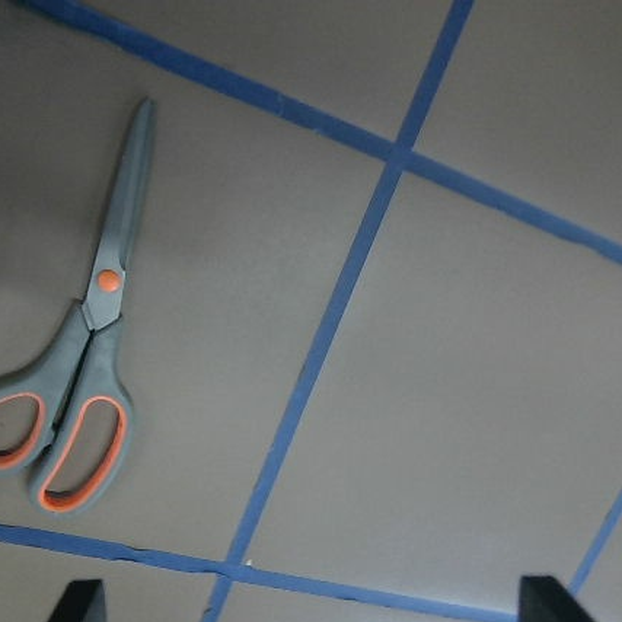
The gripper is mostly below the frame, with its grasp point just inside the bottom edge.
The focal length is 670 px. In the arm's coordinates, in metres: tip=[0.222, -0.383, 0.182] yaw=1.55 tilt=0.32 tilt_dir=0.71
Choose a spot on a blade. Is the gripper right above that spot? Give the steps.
Blade: at (123, 222)
Going straight down, the gripper lands at: (197, 345)
Offset right in the image ≈ -0.031 m
Offset up in the image ≈ 0.061 m
Image right, in the arm's axes = (cos(yaw), sin(yaw)) = (cos(1.55), sin(1.55)) = (0.021, 1.000)
Image up, in the arm's axes = (-sin(yaw), cos(yaw)) = (-1.000, 0.021)
Move = offset right × image right + offset up × image up = -0.031 × (0.021, 1.000) + 0.061 × (-1.000, 0.021) = (-0.062, -0.030) m
Target = tip + move = (0.222, -0.383) + (-0.062, -0.030) = (0.160, -0.413) m
Length of the move = √((-0.062)² + (-0.030)²) = 0.069 m
Lined up (within 0.02 m)? 0.069 ≥ 0.02, so no
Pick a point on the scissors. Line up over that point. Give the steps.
Scissors: at (73, 378)
Going straight down, the gripper lands at: (197, 345)
Offset right in the image ≈ -0.060 m
Offset up in the image ≈ -0.011 m
Image right, in the arm's axes = (cos(yaw), sin(yaw)) = (cos(1.55), sin(1.55)) = (0.021, 1.000)
Image up, in the arm's axes = (-sin(yaw), cos(yaw)) = (-1.000, 0.021)
Move = offset right × image right + offset up × image up = -0.060 × (0.021, 1.000) + (-0.011) × (-1.000, 0.021) = (0.010, -0.060) m
Target = tip + move = (0.222, -0.383) + (0.010, -0.060) = (0.232, -0.443) m
Length of the move = √(0.010² + (-0.060)²) = 0.061 m
Already lined up (within 0.02 m)? 0.061 ≥ 0.02, so no
